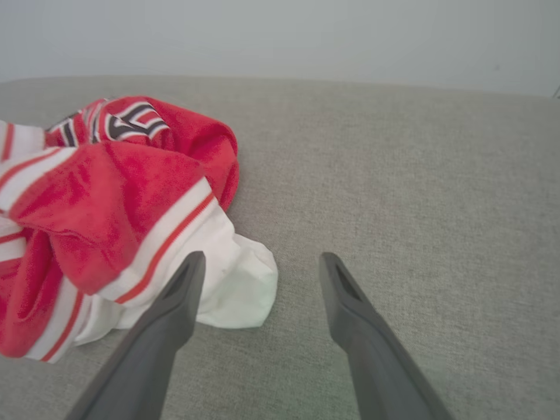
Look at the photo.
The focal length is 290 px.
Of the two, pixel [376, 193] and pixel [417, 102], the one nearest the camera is pixel [376, 193].
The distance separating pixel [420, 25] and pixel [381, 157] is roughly 31.0 cm.
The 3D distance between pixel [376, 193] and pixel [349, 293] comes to 14.9 cm.
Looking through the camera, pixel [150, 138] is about 17.4 cm away.
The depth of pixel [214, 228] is 15.9 cm.
